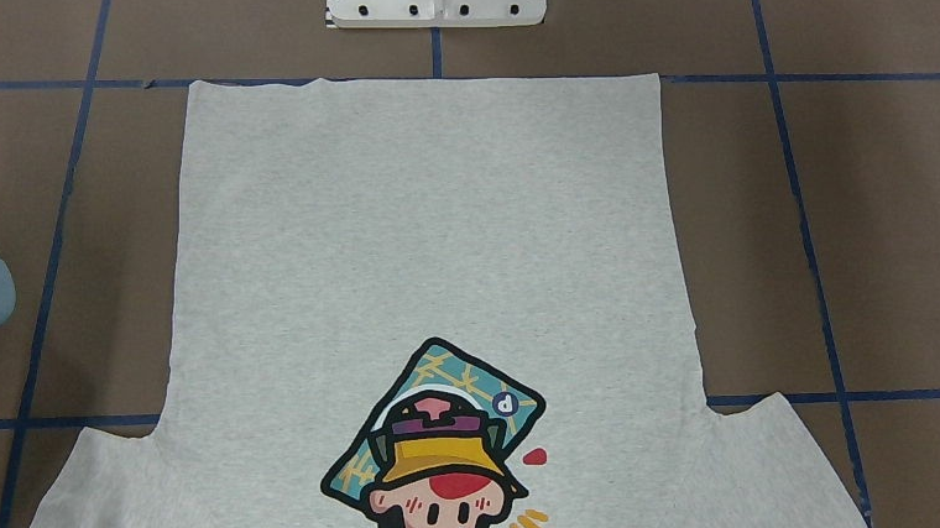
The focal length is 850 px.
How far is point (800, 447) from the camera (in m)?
0.83
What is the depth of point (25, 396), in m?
0.82
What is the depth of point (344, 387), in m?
0.83
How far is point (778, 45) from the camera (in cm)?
105.3
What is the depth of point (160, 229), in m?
0.90
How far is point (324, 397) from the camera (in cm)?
82.2
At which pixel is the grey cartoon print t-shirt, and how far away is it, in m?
(435, 443), 0.816 m
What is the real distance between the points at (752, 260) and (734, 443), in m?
0.21
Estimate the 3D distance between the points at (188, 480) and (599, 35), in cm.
68.6
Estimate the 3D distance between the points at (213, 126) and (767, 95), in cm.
64.3
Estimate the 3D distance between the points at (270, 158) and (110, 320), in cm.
23.6
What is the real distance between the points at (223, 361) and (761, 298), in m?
0.55
